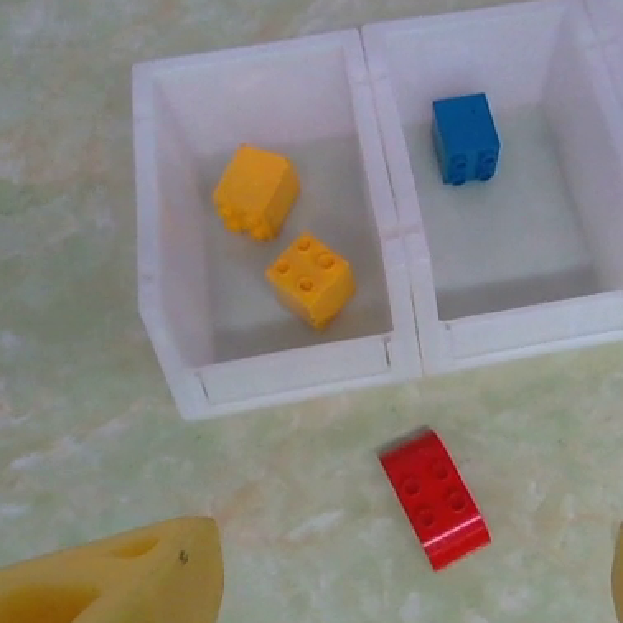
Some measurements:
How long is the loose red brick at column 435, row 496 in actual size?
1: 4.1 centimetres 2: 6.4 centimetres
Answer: 2
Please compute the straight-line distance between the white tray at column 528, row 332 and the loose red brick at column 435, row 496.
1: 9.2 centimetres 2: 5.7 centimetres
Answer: 1
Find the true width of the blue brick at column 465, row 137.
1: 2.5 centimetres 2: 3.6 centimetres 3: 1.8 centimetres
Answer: 2
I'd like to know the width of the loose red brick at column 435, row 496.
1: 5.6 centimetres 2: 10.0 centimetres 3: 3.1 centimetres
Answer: 3
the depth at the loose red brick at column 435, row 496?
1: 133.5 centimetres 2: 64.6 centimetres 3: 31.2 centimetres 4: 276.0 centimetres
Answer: 3
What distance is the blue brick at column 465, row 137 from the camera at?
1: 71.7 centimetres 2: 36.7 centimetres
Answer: 2
